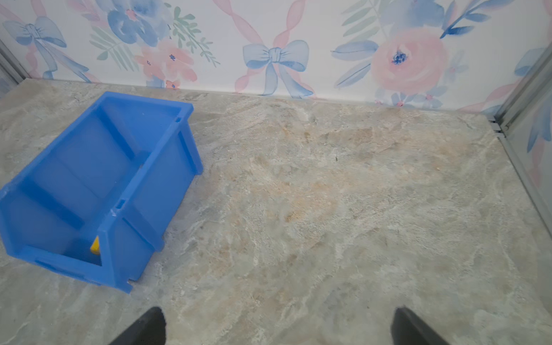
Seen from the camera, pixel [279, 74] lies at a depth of 21.6 inches.
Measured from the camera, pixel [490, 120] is 20.7 inches away.
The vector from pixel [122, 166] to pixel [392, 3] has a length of 21.9 inches.
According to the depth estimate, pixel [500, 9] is 16.1 inches from the camera.
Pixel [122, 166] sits 17.7 inches from the camera.
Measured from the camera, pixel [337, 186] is 16.4 inches away.
